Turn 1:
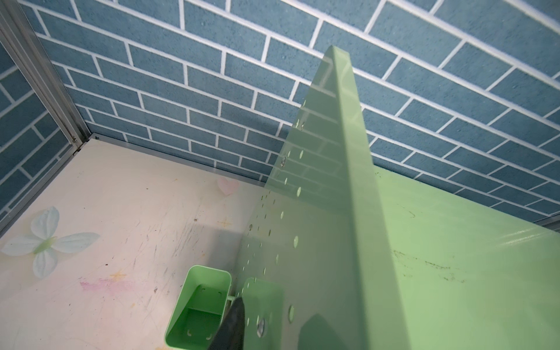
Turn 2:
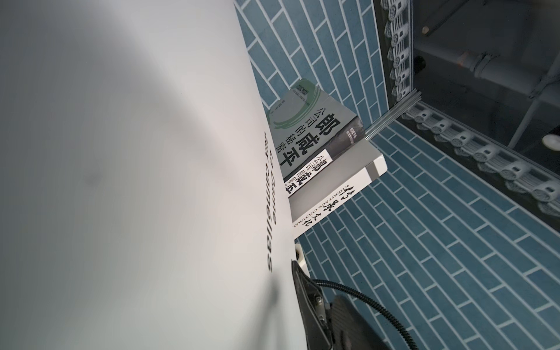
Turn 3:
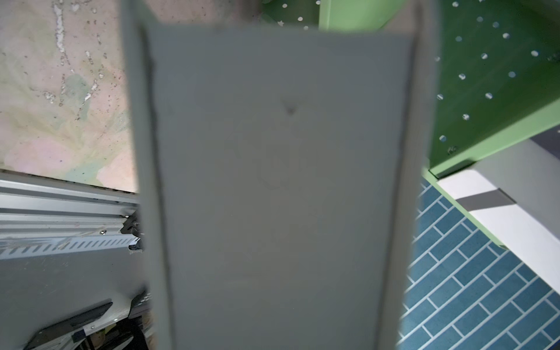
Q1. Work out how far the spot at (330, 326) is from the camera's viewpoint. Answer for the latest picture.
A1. 6.2 cm

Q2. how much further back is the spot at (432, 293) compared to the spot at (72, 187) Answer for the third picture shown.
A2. 31.7 cm

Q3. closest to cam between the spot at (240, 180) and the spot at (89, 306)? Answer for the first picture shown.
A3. the spot at (89, 306)

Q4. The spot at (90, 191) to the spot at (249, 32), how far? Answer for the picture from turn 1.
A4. 40.5 cm

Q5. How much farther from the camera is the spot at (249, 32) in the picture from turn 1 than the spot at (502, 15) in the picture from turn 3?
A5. 8.6 cm

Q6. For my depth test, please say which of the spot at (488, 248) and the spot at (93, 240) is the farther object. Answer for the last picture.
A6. the spot at (488, 248)

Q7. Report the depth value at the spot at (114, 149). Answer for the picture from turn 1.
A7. 44.5 cm

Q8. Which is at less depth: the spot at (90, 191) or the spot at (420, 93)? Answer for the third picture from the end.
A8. the spot at (420, 93)

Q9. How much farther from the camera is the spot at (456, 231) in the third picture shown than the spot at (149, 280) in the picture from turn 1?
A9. 24.1 cm

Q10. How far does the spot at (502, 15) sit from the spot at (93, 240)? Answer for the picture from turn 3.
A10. 62.3 cm

